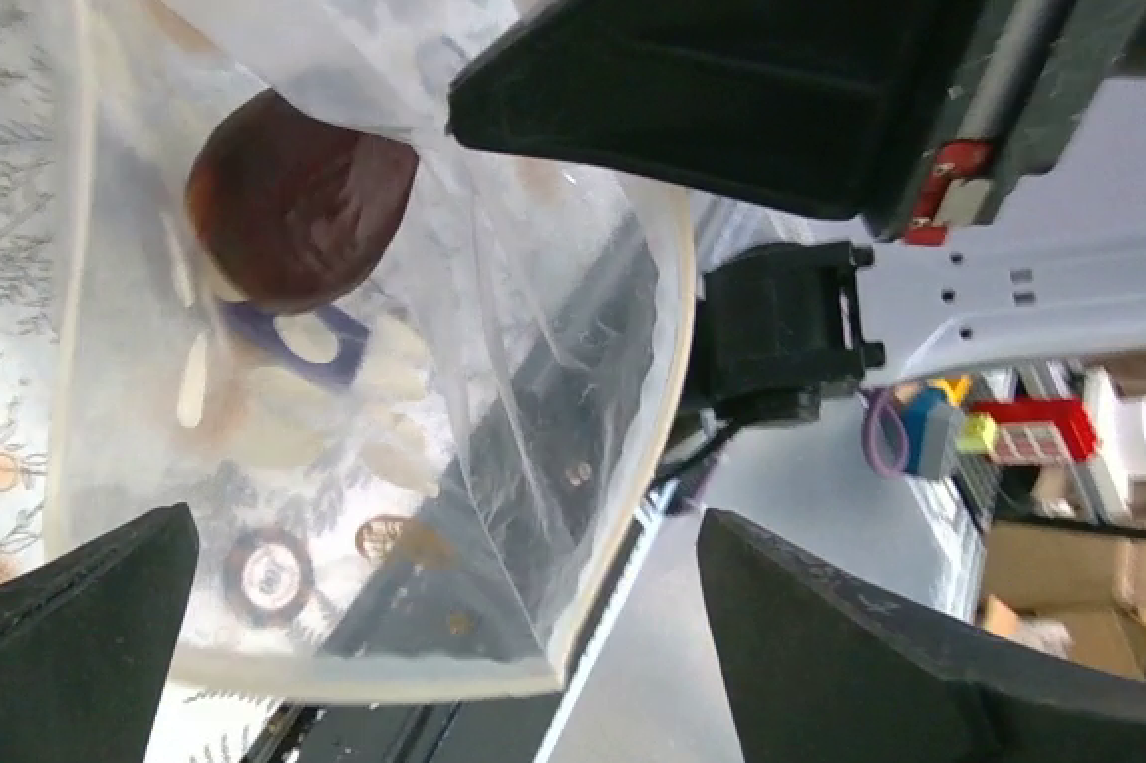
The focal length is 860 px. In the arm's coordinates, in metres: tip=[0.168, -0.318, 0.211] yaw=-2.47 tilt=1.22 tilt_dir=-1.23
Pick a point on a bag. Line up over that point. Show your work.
Bag: pixel (399, 435)
Where the gripper would land: (60, 569)
Offset right in the image ~ 0.139 m
Offset up in the image ~ 0.066 m
Image right, in the arm's axes = (cos(yaw), sin(yaw)) = (cos(-2.47), sin(-2.47)) = (-0.783, -0.622)
Image up, in the arm's axes = (-sin(yaw), cos(yaw)) = (0.622, -0.783)
Move = offset right * image right + offset up * image up = 0.139 * (-0.783, -0.622) + 0.066 * (0.622, -0.783) = (-0.068, -0.138) m
Target = tip + move = (0.168, -0.318) + (-0.068, -0.138) = (0.100, -0.456) m
Distance to move = sqrt((-0.068)**2 + (-0.138)**2) = 0.154 m
Lined up to begin with (within 0.02 m)? 0.154 >= 0.02, so no
